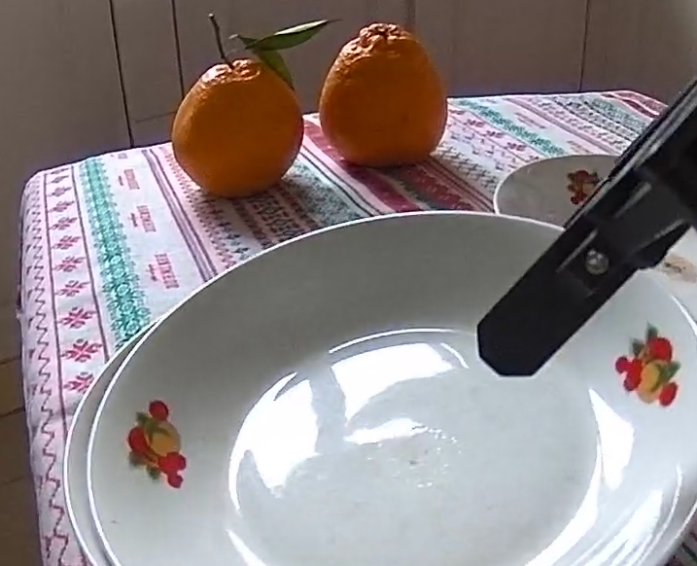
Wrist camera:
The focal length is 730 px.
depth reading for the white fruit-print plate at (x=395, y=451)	204 mm
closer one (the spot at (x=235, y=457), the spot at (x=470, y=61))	the spot at (x=235, y=457)
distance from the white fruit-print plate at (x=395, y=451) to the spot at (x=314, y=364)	49 mm
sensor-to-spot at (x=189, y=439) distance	206 mm
